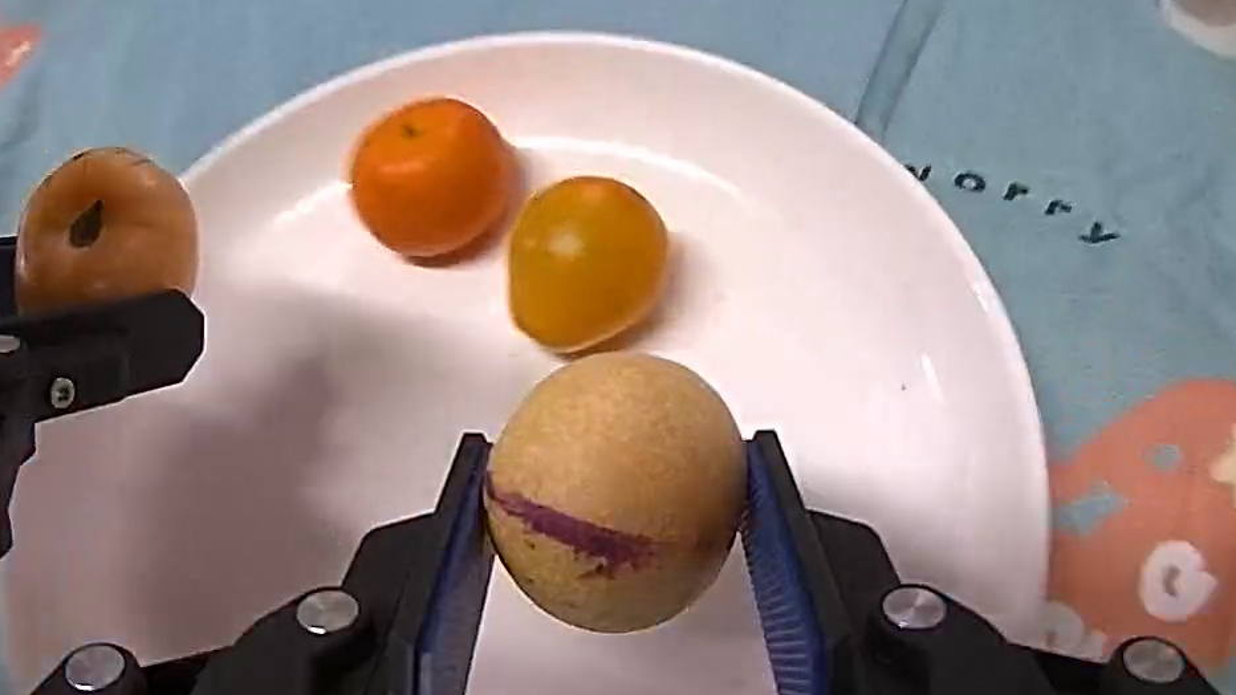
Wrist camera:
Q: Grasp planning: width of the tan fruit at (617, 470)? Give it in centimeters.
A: About 3.5 cm, judging by the image.
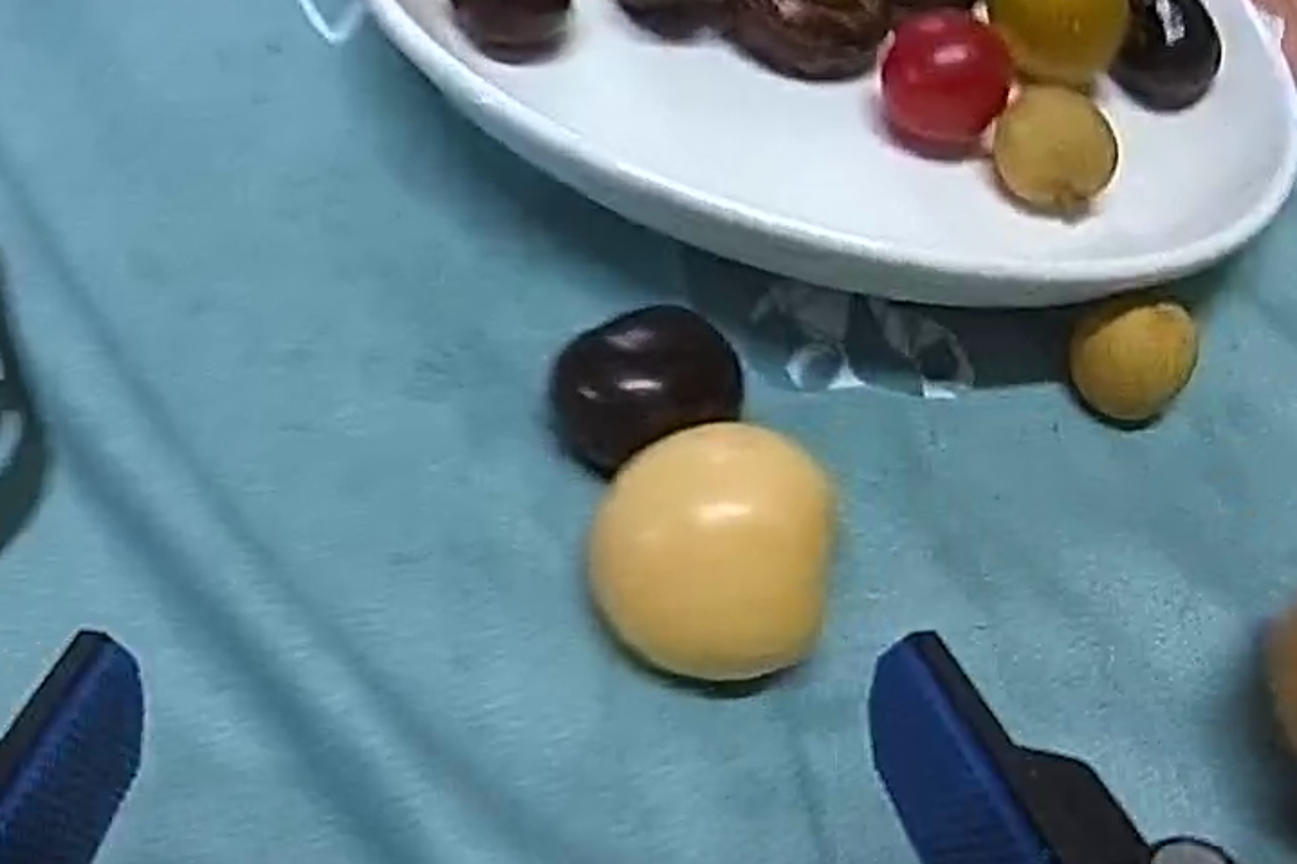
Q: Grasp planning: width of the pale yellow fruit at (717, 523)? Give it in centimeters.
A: About 3.5 cm, judging by the image.
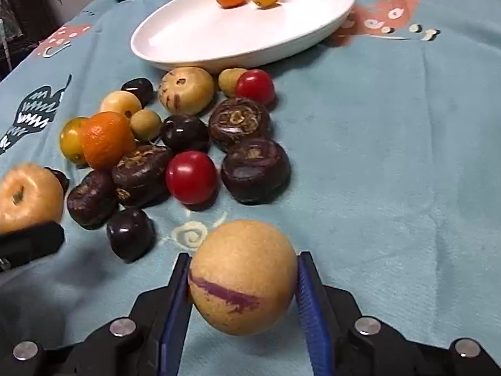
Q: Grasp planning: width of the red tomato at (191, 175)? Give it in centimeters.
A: About 3.2 cm, judging by the image.
